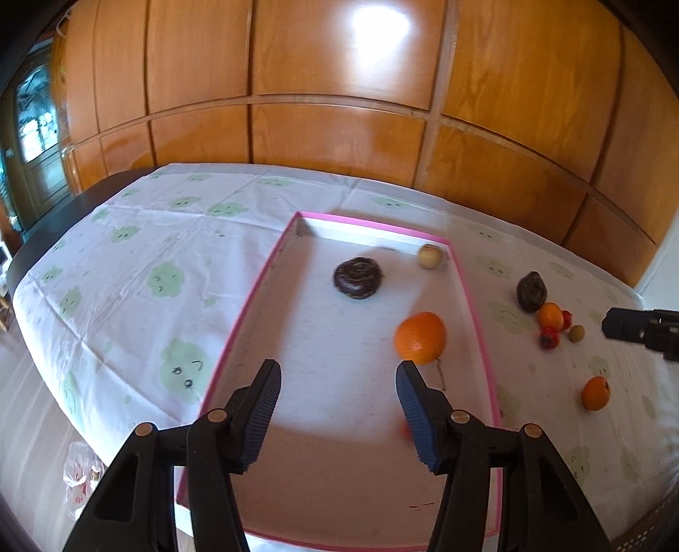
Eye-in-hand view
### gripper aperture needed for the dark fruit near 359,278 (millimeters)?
approx. 44 millimeters

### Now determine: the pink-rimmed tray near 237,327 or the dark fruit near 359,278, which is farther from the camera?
the dark fruit

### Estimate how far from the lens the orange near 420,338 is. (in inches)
approx. 6.9 inches

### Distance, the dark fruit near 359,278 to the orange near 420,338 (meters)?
approx. 0.078 meters

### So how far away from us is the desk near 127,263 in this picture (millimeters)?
approx. 257 millimeters

